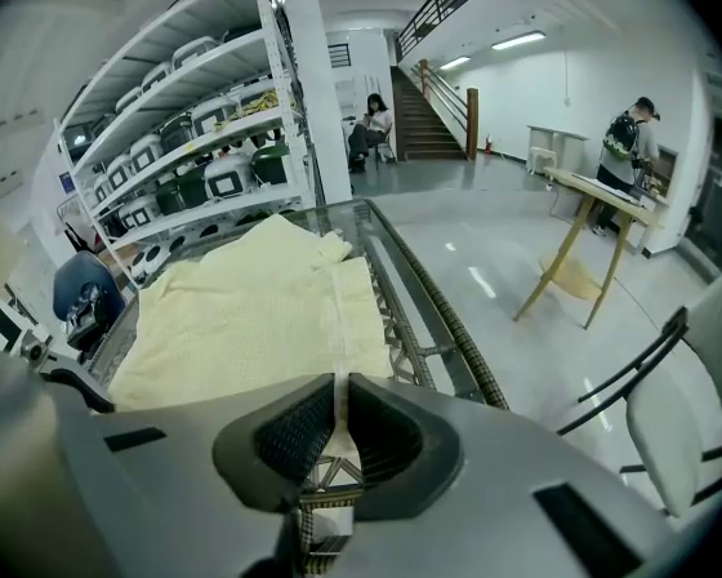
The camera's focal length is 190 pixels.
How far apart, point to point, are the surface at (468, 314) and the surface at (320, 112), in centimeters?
154.9 centimeters.
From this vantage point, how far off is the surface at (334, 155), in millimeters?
1213 millimeters.
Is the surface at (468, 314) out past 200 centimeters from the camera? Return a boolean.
False
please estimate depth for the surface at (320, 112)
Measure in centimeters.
99.9 centimeters.
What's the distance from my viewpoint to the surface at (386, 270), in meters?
0.295 meters.
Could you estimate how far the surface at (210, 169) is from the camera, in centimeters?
89.1 centimeters.
